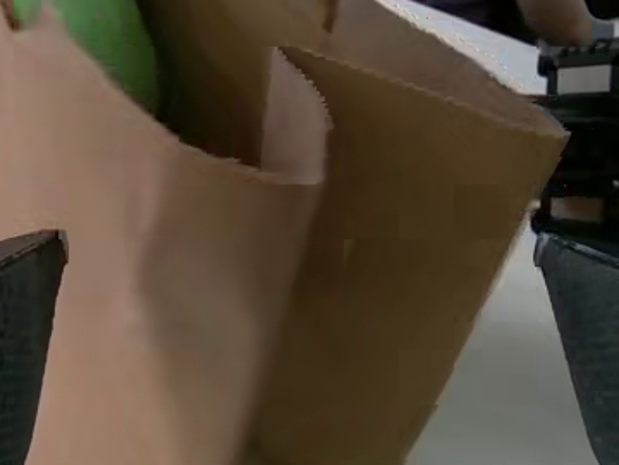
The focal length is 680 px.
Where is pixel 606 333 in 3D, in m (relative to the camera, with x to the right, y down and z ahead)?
(0.037, 0.013, 0.089)

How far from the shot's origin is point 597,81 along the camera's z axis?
0.681 feet

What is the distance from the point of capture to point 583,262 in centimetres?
9.6

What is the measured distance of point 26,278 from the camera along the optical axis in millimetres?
83

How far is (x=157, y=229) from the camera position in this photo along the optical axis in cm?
9.7

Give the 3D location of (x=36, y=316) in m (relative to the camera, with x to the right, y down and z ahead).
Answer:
(-0.036, 0.011, 0.086)

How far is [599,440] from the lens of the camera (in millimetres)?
91

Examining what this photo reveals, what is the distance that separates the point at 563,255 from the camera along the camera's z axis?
10.1cm

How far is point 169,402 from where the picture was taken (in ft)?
0.372

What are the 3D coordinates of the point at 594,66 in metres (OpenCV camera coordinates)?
(0.085, -0.050, 0.211)

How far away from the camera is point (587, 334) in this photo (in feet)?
0.307

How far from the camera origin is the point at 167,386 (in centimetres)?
11.2
